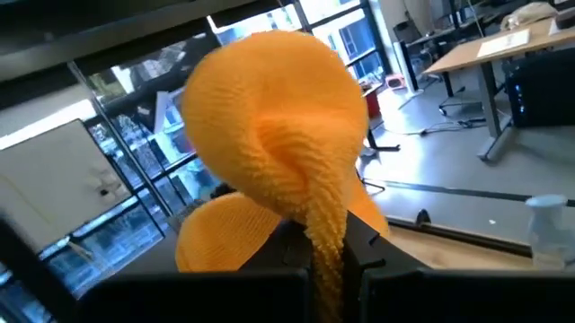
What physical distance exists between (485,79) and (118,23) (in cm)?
369.4

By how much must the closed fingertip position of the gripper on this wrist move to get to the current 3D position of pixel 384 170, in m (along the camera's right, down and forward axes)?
(0.991, 0.071, 3.044)

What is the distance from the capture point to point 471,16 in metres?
3.279

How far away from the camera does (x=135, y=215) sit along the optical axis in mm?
3246

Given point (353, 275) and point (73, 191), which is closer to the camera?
point (353, 275)

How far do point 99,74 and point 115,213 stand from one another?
1.521 meters

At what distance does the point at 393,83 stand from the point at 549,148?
9.704 ft

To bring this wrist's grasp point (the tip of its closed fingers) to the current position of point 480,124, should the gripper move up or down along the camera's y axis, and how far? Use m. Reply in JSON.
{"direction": "up", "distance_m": 0.423}

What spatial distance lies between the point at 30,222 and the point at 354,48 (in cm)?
477.0

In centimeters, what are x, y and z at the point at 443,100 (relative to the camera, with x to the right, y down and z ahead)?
(206.8, -85.8, 397.6)

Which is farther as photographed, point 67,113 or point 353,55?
point 353,55

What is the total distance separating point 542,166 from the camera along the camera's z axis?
214.1 cm

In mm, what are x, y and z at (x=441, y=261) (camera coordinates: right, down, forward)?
(375, 249, 728)

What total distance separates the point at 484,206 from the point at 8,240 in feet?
7.943

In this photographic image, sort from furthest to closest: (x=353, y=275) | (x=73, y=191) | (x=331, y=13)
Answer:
(x=331, y=13) > (x=73, y=191) > (x=353, y=275)

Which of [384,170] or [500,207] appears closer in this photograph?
[500,207]

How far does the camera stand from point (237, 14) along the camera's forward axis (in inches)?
152.46

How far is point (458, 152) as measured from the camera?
9.211ft

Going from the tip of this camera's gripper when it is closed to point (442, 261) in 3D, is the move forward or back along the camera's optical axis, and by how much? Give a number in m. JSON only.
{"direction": "forward", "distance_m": 0.618}

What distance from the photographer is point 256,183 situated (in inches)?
3.25

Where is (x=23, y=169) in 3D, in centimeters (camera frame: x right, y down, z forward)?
(-250.1, 6.1, 268.9)

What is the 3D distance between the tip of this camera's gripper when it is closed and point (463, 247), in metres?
0.783

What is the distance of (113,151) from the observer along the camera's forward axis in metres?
3.186

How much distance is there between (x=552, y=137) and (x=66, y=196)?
4.428 meters

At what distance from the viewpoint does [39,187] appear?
2745mm

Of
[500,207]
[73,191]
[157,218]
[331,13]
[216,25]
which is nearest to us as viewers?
[500,207]

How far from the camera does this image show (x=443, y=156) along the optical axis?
9.415ft
